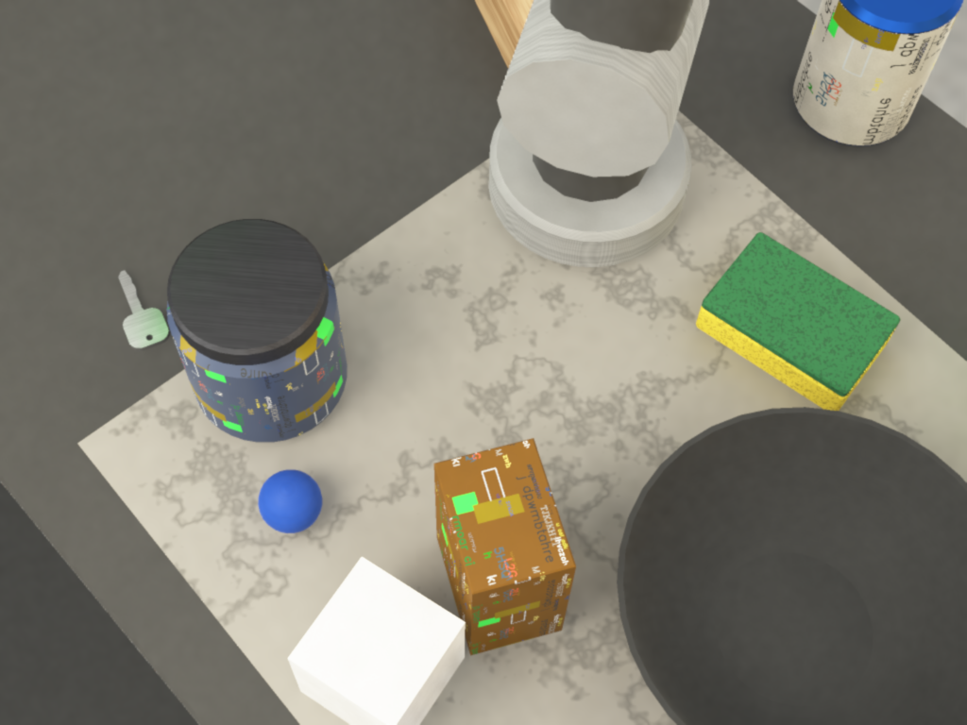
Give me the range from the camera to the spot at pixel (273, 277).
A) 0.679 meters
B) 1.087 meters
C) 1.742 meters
A
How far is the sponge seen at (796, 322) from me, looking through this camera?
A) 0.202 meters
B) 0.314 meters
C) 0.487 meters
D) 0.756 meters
D
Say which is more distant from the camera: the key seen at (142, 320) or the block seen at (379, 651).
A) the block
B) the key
B
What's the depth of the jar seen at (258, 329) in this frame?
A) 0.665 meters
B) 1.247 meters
A
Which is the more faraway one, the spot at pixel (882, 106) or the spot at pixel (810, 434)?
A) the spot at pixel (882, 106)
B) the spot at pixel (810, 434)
A
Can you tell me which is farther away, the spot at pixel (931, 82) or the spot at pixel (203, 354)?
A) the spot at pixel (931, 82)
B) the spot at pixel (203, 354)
A
